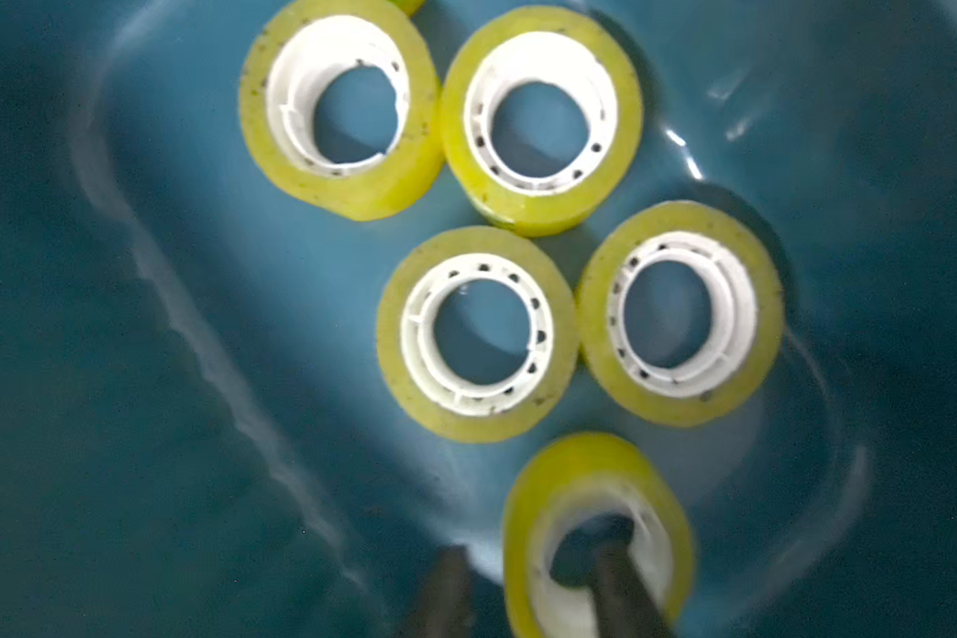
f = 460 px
Input: Judging by the image, how wide do you think the tape roll located at x=545, y=45 is? No need to be exact. Spell it out.
Output: Two inches
Input: Looking at this photo, what's the depth of the tape roll located at x=545, y=45? No need to be exact. Spell it out.
Output: Four inches
